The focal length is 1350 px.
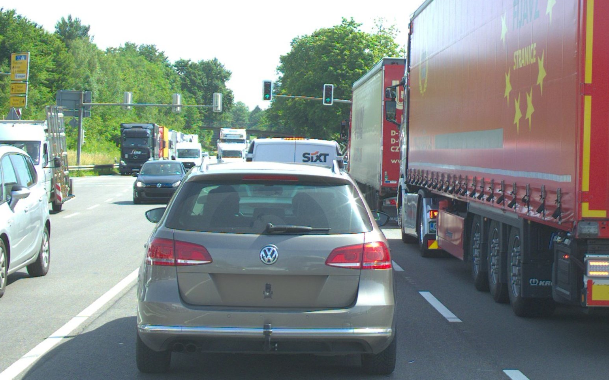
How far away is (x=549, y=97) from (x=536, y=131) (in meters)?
0.74

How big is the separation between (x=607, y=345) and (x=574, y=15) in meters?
2.62

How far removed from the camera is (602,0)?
9.97 metres

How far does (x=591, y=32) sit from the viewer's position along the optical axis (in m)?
10.0

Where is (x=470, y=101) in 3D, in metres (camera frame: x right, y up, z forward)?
(2.10, 1.11, 17.09)

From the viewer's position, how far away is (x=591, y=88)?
10.0m

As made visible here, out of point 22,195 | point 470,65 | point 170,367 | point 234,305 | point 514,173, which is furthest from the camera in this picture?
point 470,65

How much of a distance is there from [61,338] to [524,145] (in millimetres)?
4785

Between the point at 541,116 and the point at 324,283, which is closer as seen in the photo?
the point at 324,283

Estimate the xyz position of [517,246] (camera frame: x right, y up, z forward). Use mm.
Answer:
(2173, -571, 13761)

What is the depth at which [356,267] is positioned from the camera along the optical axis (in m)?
8.50

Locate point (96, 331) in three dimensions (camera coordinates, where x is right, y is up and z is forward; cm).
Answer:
(-176, -119, 1149)

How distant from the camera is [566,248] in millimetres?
11462

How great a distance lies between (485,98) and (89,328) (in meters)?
5.90

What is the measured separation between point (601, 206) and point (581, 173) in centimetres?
29

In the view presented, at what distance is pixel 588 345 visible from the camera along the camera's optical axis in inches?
424

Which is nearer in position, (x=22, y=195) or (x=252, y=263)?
(x=252, y=263)

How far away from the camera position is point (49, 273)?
688 inches

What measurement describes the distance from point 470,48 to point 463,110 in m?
0.93

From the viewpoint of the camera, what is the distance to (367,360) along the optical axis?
9.18m

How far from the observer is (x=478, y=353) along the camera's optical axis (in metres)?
10.7

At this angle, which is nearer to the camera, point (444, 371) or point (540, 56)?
point (444, 371)

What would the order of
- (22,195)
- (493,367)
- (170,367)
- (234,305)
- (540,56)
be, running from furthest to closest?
(22,195) → (540,56) → (493,367) → (170,367) → (234,305)
